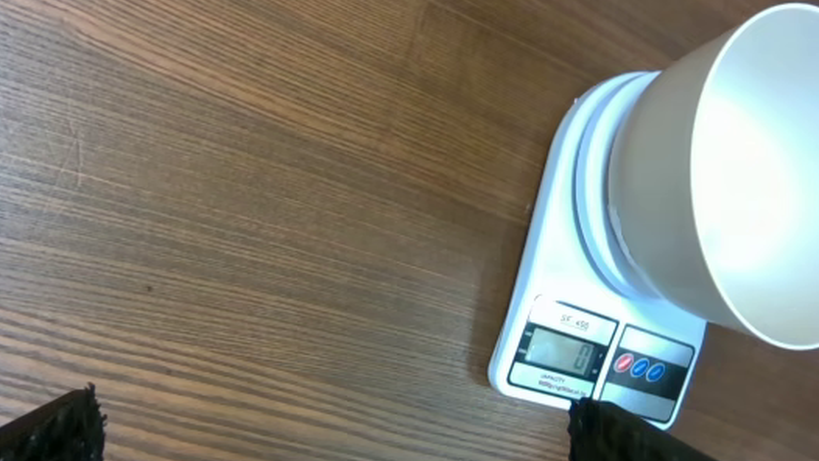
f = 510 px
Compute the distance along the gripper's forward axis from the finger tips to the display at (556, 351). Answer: ~16.7cm
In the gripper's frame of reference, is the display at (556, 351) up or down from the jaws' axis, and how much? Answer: down by 11.5cm
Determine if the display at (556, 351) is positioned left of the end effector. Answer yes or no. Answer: no
